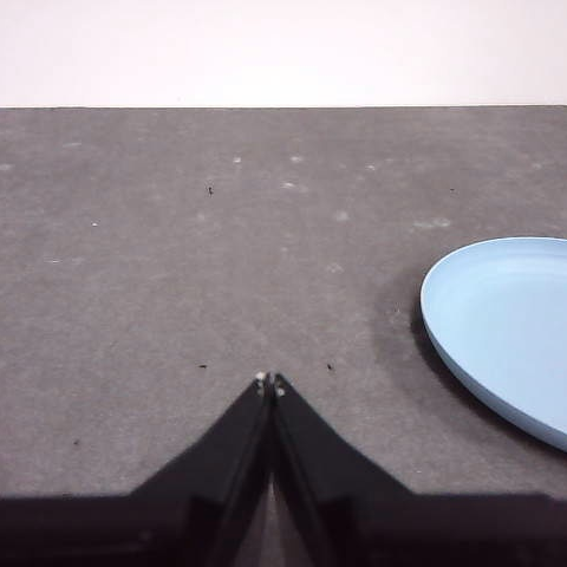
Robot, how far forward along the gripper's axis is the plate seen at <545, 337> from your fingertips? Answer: approx. 18.3 cm
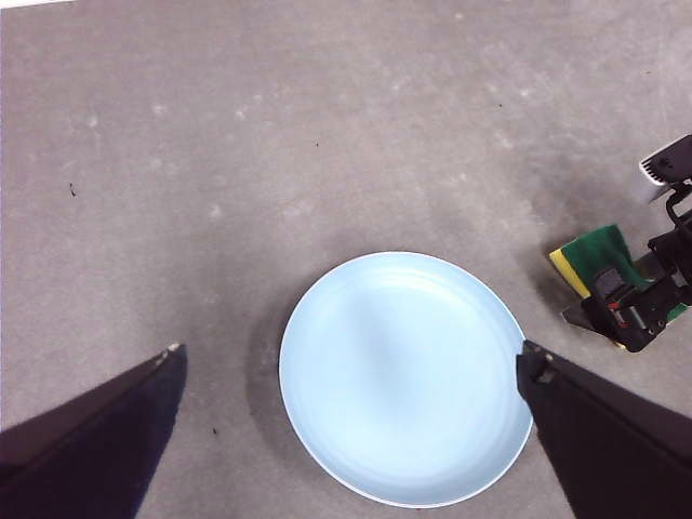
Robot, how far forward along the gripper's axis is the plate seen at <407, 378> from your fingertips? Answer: approx. 22.9 cm
